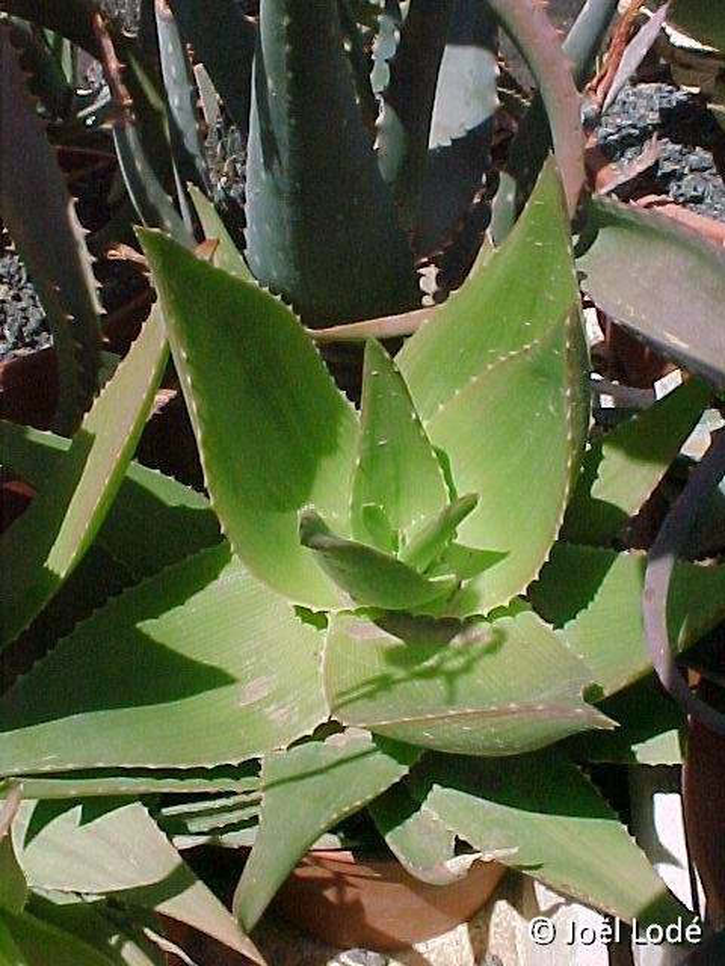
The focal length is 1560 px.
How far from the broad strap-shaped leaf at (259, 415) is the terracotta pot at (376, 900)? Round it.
Around 41 centimeters
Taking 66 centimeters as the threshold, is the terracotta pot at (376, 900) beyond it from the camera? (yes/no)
Yes
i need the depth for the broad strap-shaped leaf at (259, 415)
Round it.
Around 93 centimeters
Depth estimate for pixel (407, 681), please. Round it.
Around 91 centimeters
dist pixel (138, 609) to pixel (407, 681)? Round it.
Around 18 centimeters
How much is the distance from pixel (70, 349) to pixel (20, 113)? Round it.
Around 15 centimeters
